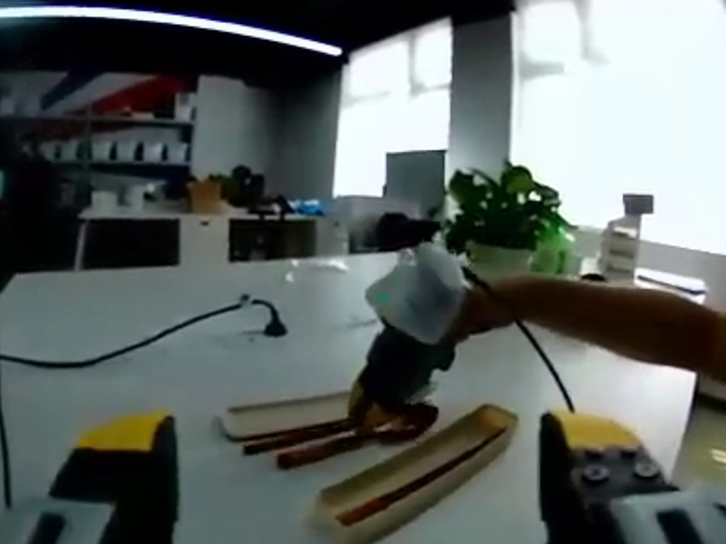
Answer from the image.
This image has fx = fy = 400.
depth difference (point [396, 222] farther than point [332, 377])	148.0 cm
closer: point [621, 385] or point [111, 130]	point [621, 385]
more distant of point [194, 102] / point [477, 233]	point [194, 102]
point [396, 222] ↔ point [111, 130] distance	408.8 cm
point [207, 419] depth	37.6 cm
direct distance point [621, 385]–point [194, 102]	537.1 cm
3D distance between point [332, 377] and point [477, 233]	69.8 cm
